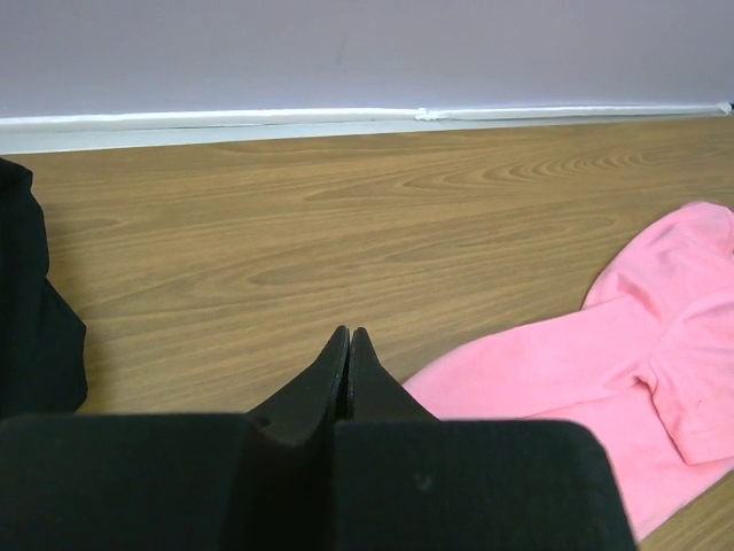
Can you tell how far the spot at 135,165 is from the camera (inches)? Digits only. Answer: 14.3
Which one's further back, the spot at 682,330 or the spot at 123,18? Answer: spot at 682,330
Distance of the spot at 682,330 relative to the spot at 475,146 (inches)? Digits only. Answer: 10.5
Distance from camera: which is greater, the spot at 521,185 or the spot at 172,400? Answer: spot at 521,185
